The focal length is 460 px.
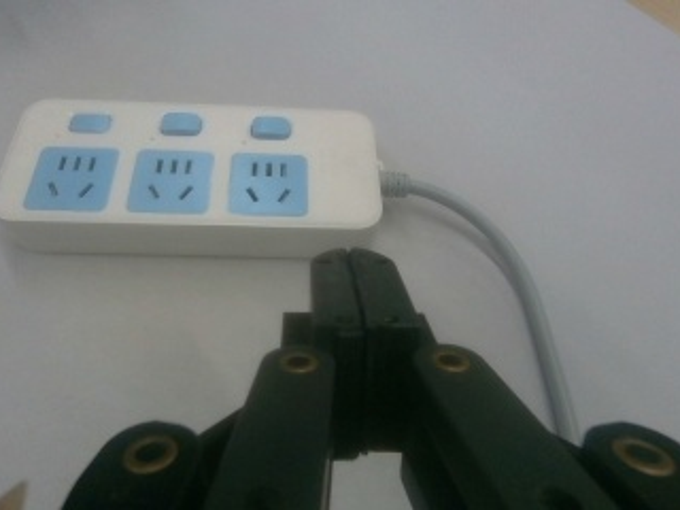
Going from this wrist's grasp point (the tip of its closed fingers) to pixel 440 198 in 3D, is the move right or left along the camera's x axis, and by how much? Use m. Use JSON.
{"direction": "right", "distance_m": 0.049}

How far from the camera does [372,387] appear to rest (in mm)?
82

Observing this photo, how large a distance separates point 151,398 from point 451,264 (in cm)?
15.0

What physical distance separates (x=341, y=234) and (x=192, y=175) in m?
0.07

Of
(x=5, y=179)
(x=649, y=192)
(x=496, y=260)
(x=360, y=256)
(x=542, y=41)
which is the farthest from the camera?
(x=542, y=41)

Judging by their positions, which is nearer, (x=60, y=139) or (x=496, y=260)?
(x=60, y=139)

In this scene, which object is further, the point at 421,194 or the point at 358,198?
the point at 421,194

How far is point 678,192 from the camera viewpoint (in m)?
0.28

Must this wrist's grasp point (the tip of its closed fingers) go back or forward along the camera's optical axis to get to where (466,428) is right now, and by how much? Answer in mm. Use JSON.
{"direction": "back", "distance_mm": 53}

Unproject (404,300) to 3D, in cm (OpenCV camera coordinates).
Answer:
(1.3, 0.9, 9.3)

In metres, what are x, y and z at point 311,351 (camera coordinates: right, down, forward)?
(-0.005, 0.016, 0.077)

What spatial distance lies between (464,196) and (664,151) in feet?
0.45

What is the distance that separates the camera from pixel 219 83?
0.27 m

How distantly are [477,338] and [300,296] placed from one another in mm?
83

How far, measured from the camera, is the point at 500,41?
12.65 inches

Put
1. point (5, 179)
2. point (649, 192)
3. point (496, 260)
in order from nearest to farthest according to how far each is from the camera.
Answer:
1. point (5, 179)
2. point (496, 260)
3. point (649, 192)

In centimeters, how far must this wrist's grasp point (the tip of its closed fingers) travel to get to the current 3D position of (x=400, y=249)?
12.3

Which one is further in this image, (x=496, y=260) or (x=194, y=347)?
(x=496, y=260)

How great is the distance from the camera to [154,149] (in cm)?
20.3

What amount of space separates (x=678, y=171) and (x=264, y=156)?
0.24 m

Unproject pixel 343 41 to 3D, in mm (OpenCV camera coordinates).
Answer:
(2, -139, 301)

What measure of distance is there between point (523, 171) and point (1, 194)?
260 mm

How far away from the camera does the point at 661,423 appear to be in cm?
20.9

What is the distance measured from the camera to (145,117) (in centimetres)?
21.2

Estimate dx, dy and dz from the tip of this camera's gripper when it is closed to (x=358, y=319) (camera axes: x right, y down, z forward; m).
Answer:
(0.002, 0.006, -0.026)

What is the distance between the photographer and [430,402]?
0.07m

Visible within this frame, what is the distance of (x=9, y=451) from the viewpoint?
0.539 feet
